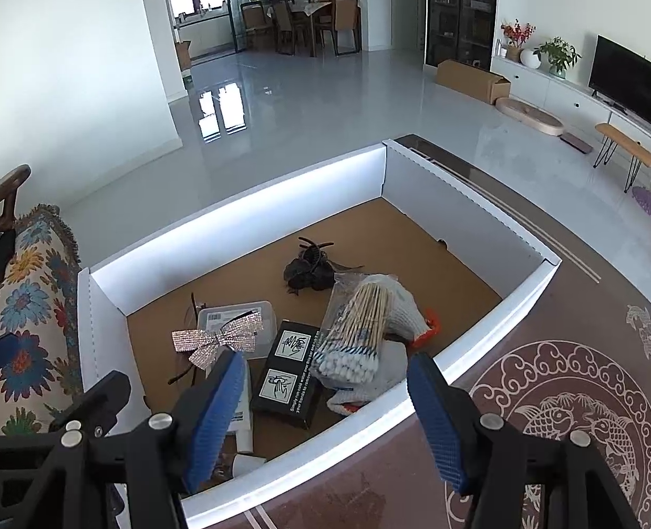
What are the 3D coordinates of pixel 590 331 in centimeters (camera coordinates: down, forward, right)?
(8.7, 32.0, 35.8)

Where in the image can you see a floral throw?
(29, 313)

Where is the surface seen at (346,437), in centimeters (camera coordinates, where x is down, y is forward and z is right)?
(11.3, 19.0, 1.4)

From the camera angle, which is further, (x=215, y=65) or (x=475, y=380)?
(x=215, y=65)

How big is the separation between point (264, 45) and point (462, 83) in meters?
3.289

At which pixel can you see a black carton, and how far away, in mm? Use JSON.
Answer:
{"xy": [289, 371], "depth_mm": 287}

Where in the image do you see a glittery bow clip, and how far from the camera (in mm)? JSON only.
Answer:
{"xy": [218, 340], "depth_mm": 266}

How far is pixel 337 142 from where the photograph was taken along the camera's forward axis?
1.774m

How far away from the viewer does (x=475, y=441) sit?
68mm

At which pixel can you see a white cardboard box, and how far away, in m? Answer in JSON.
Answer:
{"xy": [234, 208], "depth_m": 0.380}

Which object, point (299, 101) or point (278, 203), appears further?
point (299, 101)

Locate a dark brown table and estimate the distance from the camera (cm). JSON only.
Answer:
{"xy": [554, 418], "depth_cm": 25.6}

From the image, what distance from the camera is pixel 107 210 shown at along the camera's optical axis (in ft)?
4.802

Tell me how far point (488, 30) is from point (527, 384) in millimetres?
3112

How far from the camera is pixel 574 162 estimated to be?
1.607 m

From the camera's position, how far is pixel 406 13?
3221 millimetres

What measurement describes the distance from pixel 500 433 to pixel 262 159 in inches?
69.35

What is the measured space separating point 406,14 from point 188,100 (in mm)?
3004

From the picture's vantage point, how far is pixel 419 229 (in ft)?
1.478

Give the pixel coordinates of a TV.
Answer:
[643,87]

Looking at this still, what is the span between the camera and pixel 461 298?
1.205ft

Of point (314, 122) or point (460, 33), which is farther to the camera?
point (460, 33)

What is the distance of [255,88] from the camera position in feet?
8.724
